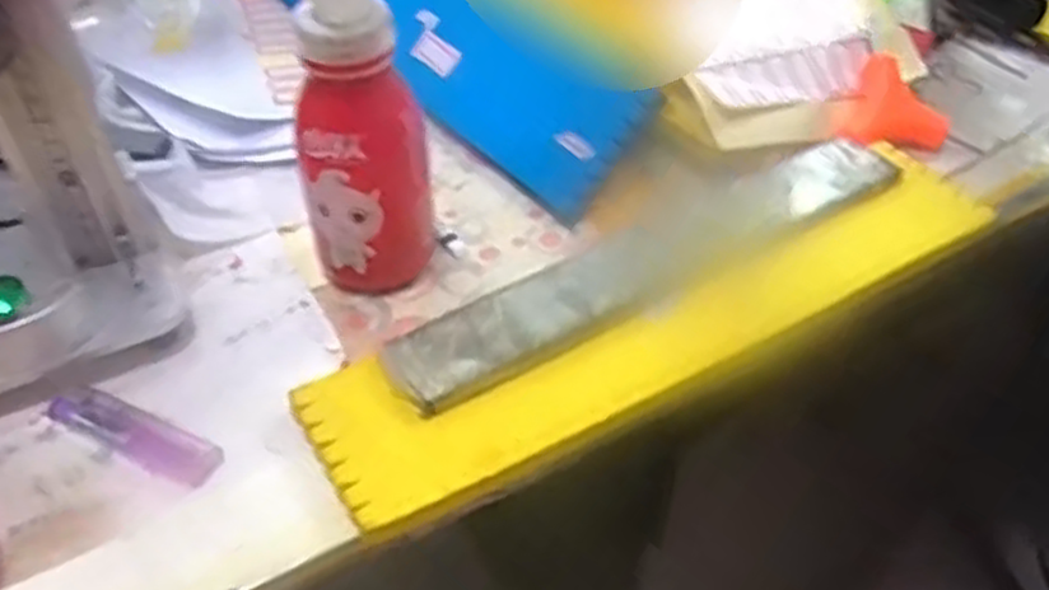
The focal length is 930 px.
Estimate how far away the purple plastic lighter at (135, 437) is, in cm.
37.5
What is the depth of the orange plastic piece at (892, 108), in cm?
50.4
